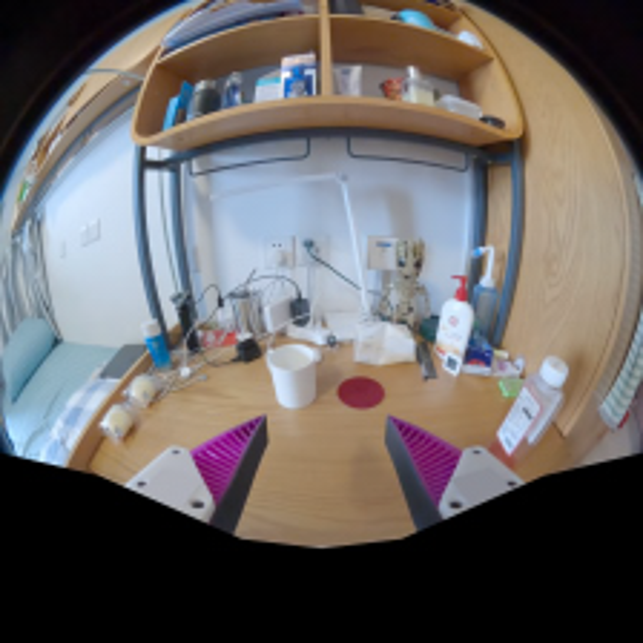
The spot at column 452, row 403: less than 80cm from camera? (yes/no) yes
Need to know how much deeper the spot at column 414, row 136 is than the spot at column 271, row 460. Report lengths in centimeters. By about 8.8cm.
Who's farther from the camera here, the spot at column 311, row 509 or the spot at column 245, row 144? The spot at column 245, row 144 is further away.
